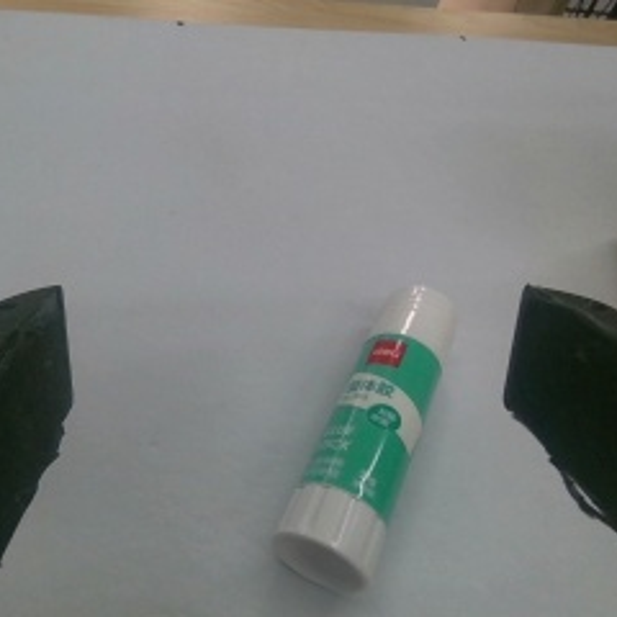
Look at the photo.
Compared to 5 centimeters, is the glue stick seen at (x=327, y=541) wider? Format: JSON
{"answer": false}
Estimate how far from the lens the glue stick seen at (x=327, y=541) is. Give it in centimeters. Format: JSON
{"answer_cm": 12.7}
